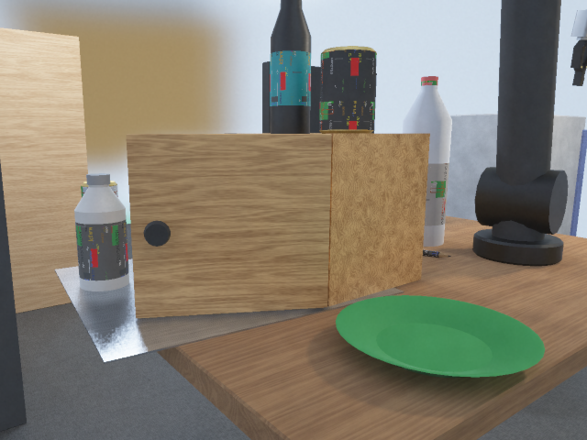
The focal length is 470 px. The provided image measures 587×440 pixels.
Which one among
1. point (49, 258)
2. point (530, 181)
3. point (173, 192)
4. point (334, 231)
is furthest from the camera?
point (49, 258)

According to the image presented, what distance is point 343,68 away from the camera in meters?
0.61

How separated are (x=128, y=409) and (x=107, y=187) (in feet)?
4.46

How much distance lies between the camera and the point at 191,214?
0.52m

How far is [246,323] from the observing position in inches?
20.62

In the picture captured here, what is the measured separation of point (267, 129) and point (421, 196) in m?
1.73

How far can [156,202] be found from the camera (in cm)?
50.5

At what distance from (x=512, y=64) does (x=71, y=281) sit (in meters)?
0.73

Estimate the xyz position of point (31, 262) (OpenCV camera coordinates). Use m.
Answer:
(-1.470, 0.239, 2.581)

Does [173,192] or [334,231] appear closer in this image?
[173,192]

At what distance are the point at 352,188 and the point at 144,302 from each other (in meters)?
0.28

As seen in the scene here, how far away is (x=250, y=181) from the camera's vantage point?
523mm

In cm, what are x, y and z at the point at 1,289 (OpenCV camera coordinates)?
(-95.1, 22.5, 149.1)

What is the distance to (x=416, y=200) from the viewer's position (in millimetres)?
660

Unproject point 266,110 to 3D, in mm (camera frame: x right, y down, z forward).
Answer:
(-133, -534, 2302)

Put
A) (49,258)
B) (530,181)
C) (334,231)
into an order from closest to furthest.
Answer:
1. (334,231)
2. (530,181)
3. (49,258)

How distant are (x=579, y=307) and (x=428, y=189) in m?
0.34

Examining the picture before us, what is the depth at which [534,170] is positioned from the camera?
772 millimetres

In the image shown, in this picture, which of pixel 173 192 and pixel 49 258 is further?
pixel 49 258

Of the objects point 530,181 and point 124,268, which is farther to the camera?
point 530,181

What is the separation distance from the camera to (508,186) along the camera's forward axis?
0.79 metres

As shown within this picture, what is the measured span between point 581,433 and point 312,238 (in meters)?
1.62

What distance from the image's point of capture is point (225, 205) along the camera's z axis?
52.2cm
